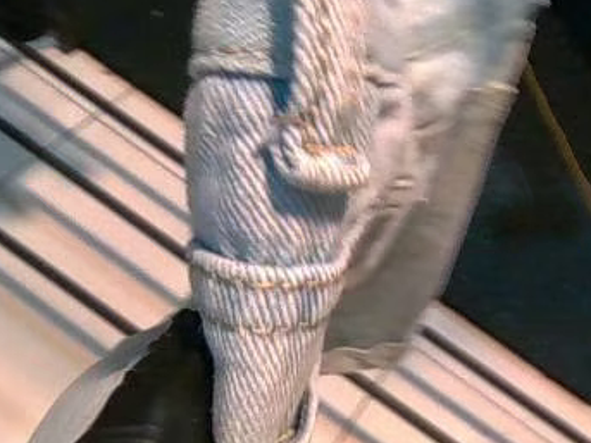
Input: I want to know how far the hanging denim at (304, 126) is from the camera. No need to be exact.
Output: Looks like 8 cm.
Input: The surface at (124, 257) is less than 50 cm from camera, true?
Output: no
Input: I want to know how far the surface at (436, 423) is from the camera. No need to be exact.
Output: It's 88 cm away.
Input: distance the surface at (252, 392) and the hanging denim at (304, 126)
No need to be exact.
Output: Just about 3 cm.
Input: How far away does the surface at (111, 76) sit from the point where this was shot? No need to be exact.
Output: Approximately 108 cm.
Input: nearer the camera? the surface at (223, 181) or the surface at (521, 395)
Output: It's the surface at (223, 181).
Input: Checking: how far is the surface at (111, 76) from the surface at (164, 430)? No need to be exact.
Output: Roughly 107 cm in a straight line.
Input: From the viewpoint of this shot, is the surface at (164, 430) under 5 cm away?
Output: no
